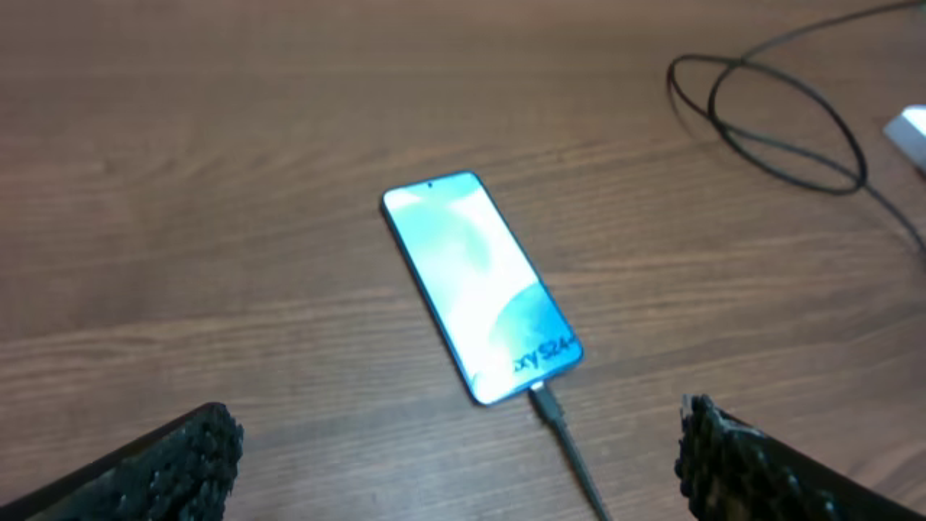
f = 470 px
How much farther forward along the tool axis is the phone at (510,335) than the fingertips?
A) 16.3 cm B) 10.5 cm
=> A
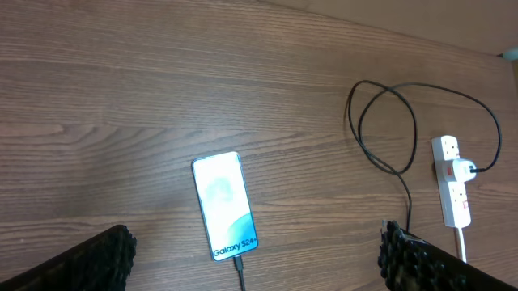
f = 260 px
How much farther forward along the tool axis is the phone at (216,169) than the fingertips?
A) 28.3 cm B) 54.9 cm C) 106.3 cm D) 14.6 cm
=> A
